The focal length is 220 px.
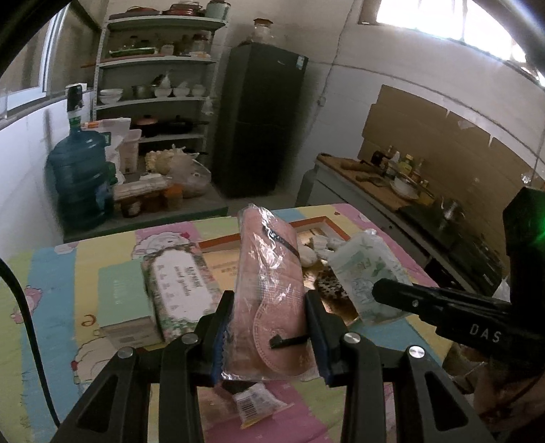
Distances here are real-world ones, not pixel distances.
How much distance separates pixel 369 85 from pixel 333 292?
1.699 meters

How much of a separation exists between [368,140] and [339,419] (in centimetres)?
169.0

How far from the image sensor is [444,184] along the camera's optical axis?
3.484ft

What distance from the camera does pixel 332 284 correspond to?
341 mm

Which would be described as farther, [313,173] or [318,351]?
[313,173]

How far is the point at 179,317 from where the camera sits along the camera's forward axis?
0.202 m

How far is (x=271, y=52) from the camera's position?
1383 millimetres

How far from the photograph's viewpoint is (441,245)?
730mm

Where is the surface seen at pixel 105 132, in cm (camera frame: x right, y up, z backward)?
(-85.7, 48.6, -83.3)

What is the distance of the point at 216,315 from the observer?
0.088 meters

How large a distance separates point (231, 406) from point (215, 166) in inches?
84.94

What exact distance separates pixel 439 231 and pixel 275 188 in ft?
5.915

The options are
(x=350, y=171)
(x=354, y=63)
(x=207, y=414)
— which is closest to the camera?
(x=207, y=414)

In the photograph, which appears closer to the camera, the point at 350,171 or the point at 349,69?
the point at 350,171

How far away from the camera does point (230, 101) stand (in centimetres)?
168.6

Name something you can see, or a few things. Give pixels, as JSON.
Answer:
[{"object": "pastel table cover", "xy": [51, 276]}, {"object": "clear packet", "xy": [271, 294]}]

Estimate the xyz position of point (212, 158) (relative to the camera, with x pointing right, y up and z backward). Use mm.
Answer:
(-616, 657, -2155)

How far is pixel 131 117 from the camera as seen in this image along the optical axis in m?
1.464
